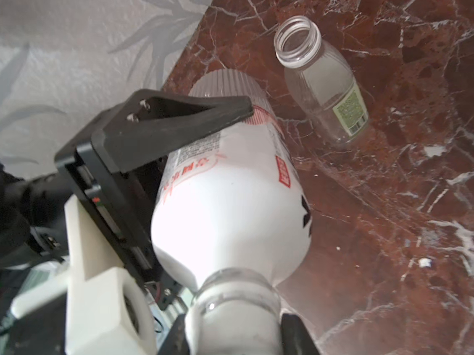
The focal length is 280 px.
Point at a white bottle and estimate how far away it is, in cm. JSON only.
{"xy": [232, 228], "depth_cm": 10.8}
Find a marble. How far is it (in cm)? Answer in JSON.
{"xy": [467, 292], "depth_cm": 28.6}
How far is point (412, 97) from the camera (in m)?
0.36
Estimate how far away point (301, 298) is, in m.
0.37
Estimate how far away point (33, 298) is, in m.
0.12
